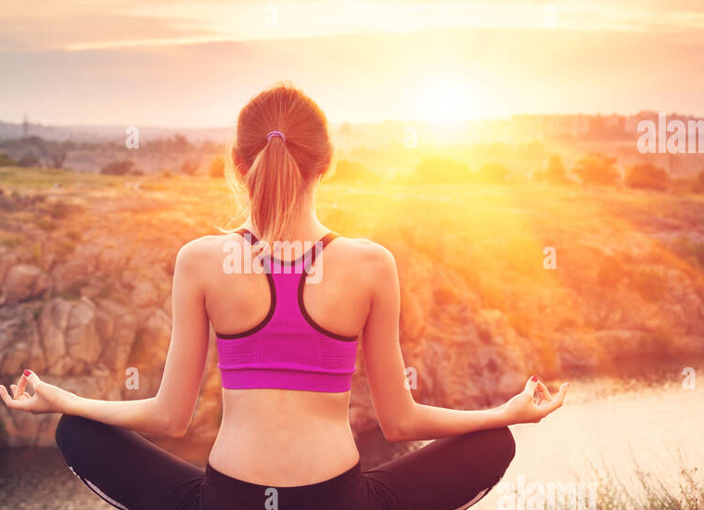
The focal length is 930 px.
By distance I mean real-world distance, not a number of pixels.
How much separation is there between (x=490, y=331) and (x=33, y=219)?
109 feet

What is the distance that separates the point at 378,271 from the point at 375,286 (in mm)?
66

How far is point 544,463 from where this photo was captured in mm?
34884

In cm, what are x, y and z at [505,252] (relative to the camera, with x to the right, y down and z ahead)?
(1111, -13, 6923)

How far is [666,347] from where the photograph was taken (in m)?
65.0

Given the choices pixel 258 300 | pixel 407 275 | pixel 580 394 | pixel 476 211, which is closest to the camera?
pixel 258 300

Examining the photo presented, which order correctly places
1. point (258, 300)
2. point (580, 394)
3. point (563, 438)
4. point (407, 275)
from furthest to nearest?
point (407, 275)
point (580, 394)
point (563, 438)
point (258, 300)

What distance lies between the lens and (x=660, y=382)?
177 ft

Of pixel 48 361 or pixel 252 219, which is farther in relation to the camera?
pixel 48 361

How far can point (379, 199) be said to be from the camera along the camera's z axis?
72628 millimetres

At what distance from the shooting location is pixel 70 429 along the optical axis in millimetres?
3988

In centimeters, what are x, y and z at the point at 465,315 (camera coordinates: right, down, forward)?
(749, 407, 6271)

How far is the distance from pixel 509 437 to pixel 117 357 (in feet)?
182

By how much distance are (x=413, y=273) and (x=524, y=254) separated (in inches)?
450

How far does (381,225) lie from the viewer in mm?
66041

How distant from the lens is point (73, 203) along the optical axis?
68.1 metres

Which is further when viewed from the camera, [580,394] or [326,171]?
[580,394]

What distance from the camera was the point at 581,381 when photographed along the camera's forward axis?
2218 inches

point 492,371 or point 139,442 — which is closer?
point 139,442

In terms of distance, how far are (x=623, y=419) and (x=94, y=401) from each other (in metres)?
44.9

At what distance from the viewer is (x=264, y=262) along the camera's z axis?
3.65 m

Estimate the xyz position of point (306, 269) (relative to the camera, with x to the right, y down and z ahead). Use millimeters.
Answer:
(-179, 57, 3652)

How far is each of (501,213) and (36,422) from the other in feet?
129
